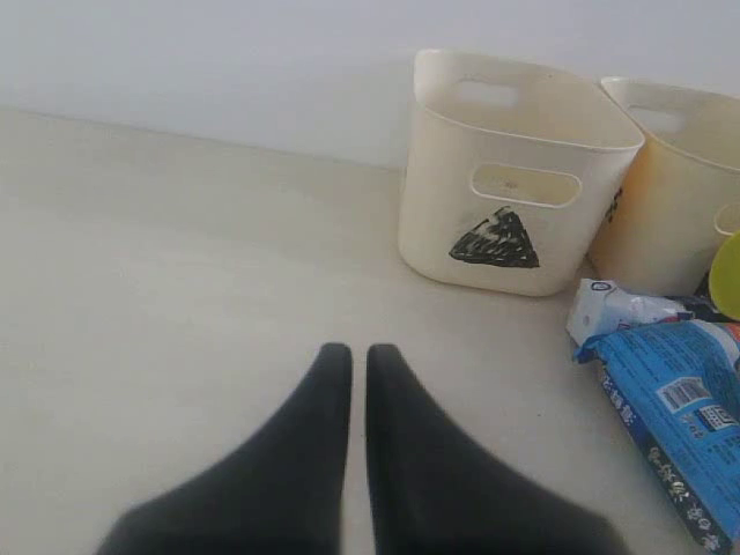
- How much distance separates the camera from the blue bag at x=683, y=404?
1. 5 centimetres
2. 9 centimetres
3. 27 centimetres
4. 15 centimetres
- 3
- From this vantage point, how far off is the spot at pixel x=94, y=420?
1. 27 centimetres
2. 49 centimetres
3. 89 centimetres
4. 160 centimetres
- 1
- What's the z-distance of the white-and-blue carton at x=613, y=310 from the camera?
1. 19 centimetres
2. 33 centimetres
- 2
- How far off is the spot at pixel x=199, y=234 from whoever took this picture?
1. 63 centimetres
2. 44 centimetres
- 2
